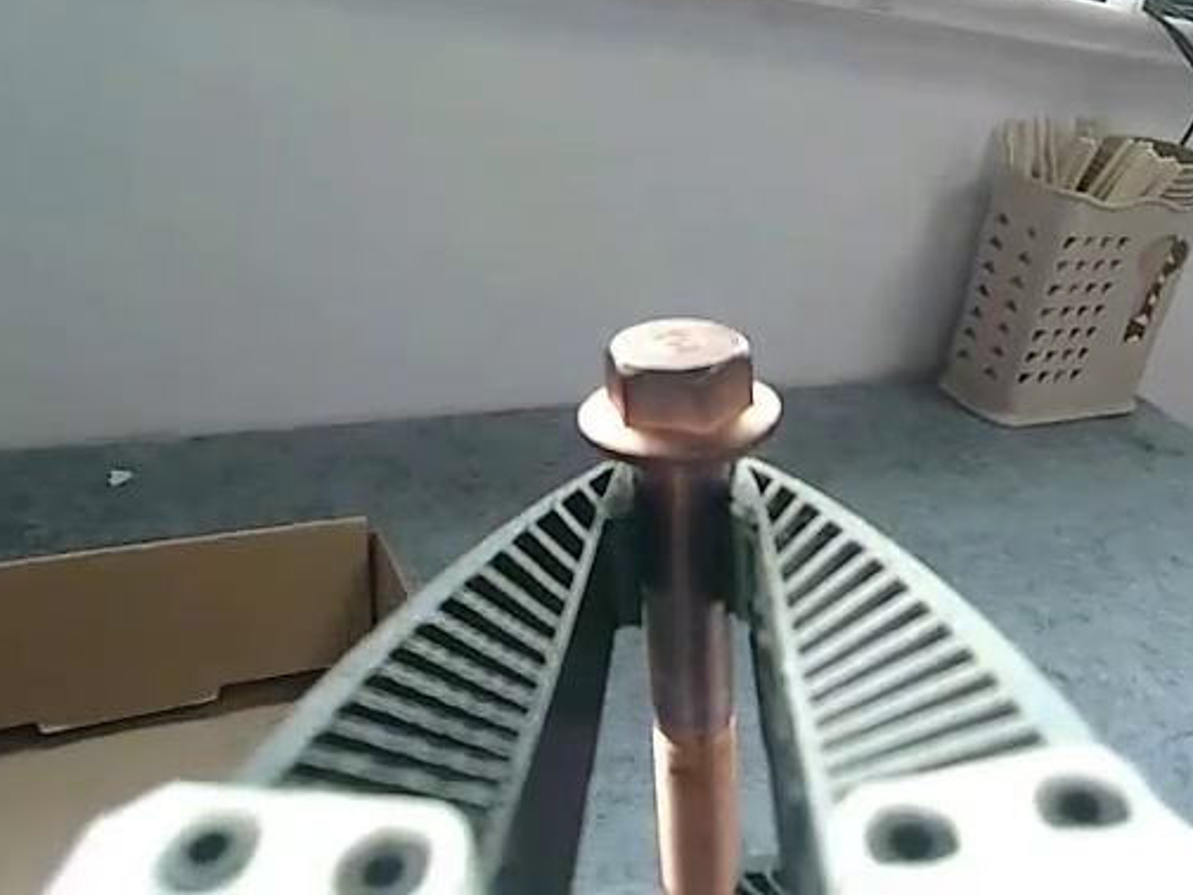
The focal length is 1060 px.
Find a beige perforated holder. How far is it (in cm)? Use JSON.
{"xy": [1075, 278], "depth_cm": 67.7}
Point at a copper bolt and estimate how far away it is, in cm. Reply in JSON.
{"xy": [680, 408], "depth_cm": 11.3}
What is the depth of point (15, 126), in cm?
40.8
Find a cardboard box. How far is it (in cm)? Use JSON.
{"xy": [119, 671], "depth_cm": 33.1}
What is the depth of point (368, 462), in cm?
50.3
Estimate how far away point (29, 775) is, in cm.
31.0
